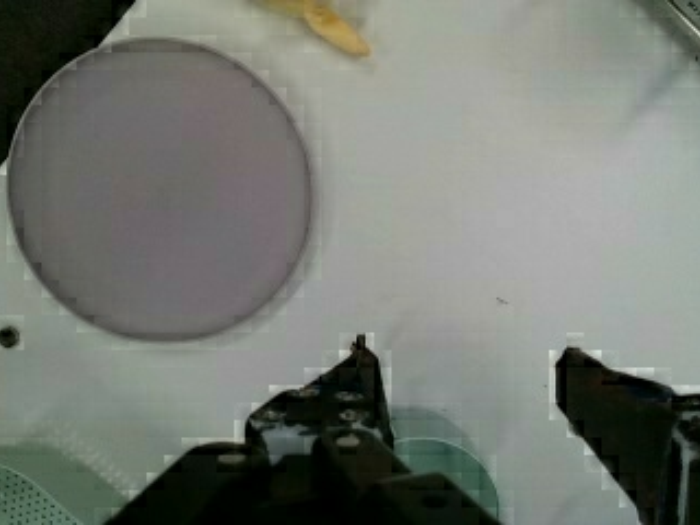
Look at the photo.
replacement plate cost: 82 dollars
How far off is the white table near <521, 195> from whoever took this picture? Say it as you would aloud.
Twenty-one inches
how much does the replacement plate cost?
it costs 82 dollars.
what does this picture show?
a black gripper over a white surface with a round greyish-purple plate and a few other items around the edges.
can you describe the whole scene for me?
a white surface is seen from above, with a flat round greyish-purple plate on the left and something yellow at the top edge. two black gripper fingers reach in from the bottom, with a round green item partly hidden behind one of them. there's also a green item with small holes in the bottom left corner and a dark area in the top left.
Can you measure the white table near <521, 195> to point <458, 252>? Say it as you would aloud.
Three inches
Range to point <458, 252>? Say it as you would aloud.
Twenty-one inches
